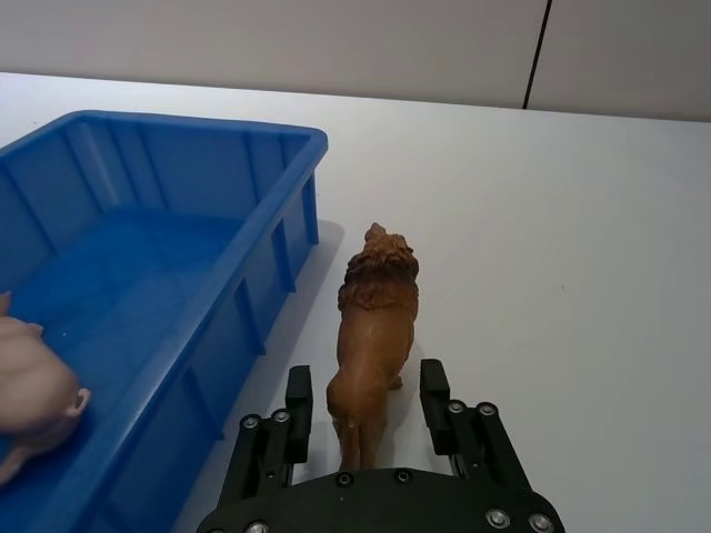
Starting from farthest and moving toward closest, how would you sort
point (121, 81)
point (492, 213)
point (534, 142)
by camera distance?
point (121, 81) → point (534, 142) → point (492, 213)

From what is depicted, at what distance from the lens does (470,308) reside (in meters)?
0.254

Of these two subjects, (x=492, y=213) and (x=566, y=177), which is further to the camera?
(x=566, y=177)

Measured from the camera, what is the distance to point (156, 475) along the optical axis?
14.5 centimetres

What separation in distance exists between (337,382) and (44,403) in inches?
4.47

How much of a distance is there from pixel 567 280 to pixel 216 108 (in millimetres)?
396

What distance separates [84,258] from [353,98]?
331 millimetres

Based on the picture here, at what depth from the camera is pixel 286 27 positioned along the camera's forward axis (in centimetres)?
47.5

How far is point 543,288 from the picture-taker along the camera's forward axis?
0.868ft

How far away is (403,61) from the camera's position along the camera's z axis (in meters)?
0.474

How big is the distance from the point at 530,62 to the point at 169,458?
47.3cm

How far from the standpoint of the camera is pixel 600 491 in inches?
6.92

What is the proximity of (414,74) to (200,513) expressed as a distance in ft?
1.499

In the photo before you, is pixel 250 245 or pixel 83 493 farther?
pixel 250 245

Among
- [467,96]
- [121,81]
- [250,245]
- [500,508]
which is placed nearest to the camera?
[500,508]

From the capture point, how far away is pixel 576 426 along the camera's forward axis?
196mm

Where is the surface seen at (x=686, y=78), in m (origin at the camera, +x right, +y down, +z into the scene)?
(0.325, -0.185, 0.425)

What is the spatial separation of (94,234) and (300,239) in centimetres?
14.7

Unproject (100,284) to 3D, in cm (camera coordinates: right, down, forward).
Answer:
(-15.2, 1.1, 26.1)

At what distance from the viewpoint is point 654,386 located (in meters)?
0.211

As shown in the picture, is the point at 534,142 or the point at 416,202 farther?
the point at 534,142

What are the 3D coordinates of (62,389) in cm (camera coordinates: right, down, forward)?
(-11.7, 4.9, 17.4)

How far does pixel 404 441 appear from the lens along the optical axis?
7.57 inches
